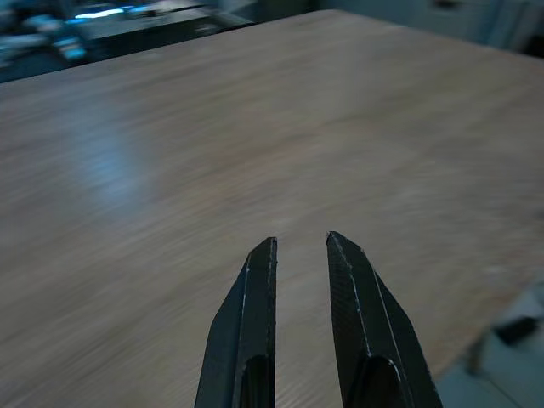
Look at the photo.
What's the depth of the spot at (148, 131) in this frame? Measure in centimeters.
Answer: about 38.5 centimeters
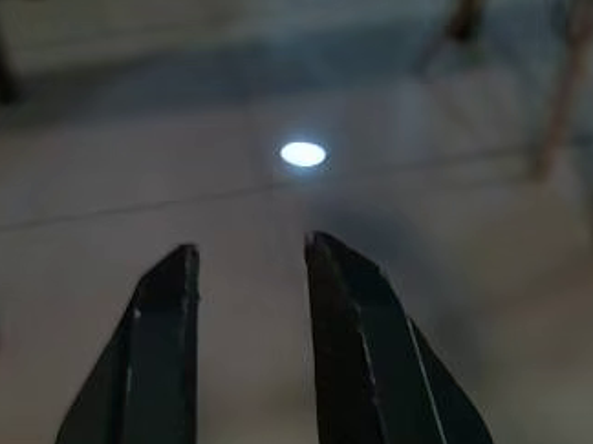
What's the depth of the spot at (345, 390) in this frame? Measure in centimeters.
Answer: about 8.7 centimeters
